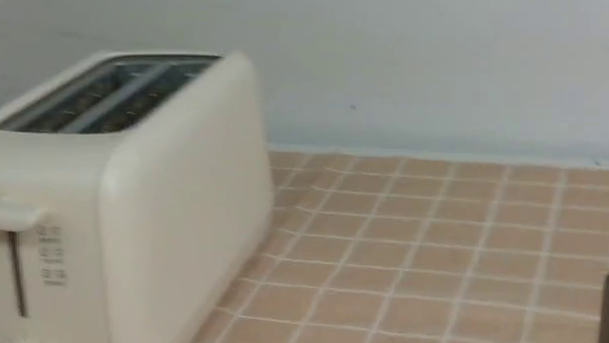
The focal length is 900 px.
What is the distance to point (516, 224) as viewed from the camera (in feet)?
2.38

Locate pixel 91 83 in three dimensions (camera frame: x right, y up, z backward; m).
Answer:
(-0.140, 0.058, -0.596)

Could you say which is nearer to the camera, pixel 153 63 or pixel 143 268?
pixel 143 268

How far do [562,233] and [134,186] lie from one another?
14.32 inches

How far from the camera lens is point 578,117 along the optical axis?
0.80m

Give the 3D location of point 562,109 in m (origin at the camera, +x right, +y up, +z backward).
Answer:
(0.232, 0.056, -0.803)

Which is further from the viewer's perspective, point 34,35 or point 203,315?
point 34,35

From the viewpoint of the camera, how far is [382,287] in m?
0.66

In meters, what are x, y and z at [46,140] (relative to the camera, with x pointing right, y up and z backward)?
(-0.143, 0.018, -0.507)

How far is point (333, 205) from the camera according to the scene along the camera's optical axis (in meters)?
0.79

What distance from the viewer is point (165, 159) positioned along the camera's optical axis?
0.52 metres

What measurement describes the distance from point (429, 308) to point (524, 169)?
0.24m

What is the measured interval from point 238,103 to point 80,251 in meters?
0.18

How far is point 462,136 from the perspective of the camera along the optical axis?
848 mm

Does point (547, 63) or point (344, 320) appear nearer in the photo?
point (344, 320)

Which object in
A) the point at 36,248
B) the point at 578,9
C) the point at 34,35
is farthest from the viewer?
the point at 34,35

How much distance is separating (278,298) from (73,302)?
0.19 m

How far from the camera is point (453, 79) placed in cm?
82.7

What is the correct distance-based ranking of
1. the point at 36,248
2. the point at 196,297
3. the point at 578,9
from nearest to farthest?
the point at 36,248 < the point at 196,297 < the point at 578,9

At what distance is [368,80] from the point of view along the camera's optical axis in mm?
857

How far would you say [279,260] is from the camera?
708 millimetres

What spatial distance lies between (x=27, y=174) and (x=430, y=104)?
17.77 inches

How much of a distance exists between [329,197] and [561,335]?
0.27 metres
